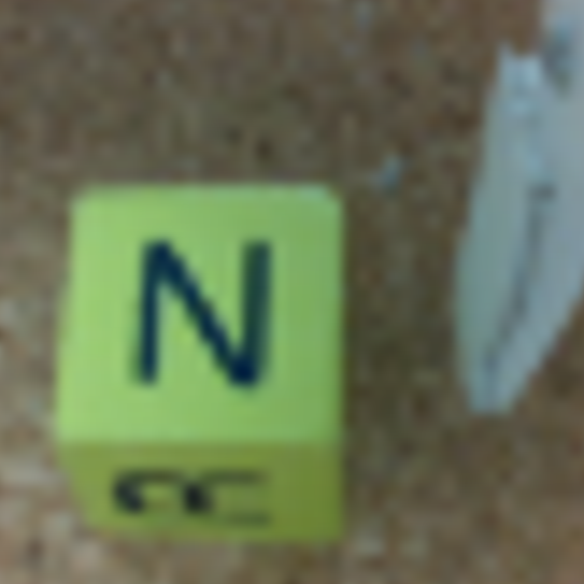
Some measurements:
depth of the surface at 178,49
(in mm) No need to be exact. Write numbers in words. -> Two hundred forty-five millimetres.
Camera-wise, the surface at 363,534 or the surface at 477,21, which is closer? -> The surface at 363,534.
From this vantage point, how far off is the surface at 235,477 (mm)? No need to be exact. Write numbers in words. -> One hundred eighty-two millimetres.
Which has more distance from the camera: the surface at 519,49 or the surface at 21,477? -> The surface at 519,49.
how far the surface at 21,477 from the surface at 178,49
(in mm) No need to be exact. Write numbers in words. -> Seventy-eight millimetres.
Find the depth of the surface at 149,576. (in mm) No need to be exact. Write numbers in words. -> Two hundred one millimetres.
